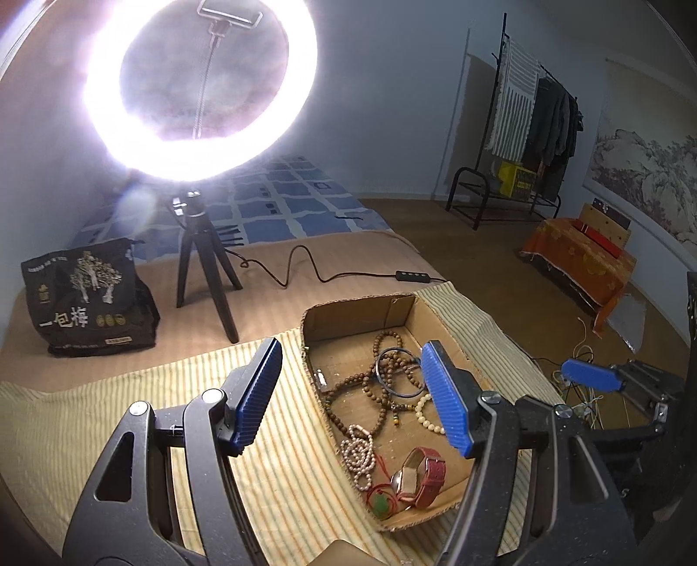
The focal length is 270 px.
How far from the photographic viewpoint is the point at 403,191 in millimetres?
1924

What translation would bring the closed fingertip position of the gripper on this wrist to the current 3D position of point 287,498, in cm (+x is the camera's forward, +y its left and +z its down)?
(5.0, 5.8, 17.3)

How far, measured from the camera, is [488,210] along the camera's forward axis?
2.030m

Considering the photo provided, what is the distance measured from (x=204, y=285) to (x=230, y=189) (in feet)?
1.829

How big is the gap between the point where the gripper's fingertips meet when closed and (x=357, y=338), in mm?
232

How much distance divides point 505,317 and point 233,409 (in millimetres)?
1117

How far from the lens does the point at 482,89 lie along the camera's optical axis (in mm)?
1582

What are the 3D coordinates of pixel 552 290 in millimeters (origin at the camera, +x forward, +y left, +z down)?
(1182, -1130, 84)

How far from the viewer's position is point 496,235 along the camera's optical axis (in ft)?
5.473

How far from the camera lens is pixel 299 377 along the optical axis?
30.1cm

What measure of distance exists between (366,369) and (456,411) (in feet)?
0.813

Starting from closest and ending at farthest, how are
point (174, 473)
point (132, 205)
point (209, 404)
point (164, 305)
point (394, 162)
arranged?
1. point (209, 404)
2. point (174, 473)
3. point (164, 305)
4. point (132, 205)
5. point (394, 162)

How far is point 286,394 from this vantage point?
27.9cm

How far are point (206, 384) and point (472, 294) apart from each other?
106.1 cm

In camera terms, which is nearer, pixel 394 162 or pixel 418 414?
pixel 418 414

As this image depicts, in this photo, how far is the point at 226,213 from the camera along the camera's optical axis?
68.4 centimetres

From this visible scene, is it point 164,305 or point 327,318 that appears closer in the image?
point 327,318

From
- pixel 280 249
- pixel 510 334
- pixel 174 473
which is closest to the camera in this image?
pixel 174 473

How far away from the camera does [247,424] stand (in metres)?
0.073

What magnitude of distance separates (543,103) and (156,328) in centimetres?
246.3

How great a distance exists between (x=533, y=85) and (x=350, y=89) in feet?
4.594

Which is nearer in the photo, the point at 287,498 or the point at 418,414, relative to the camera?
the point at 287,498

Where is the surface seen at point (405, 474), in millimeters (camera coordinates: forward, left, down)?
(200, -54, 191)

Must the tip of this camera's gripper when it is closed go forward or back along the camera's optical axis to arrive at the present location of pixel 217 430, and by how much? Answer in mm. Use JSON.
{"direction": "back", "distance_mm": 66}

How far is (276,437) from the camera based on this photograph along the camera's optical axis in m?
0.233

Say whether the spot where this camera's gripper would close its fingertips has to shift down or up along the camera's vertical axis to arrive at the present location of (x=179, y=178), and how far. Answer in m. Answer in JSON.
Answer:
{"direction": "up", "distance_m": 0.139}

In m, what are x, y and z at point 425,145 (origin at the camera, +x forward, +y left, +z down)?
(1.751, -0.557, -0.953)
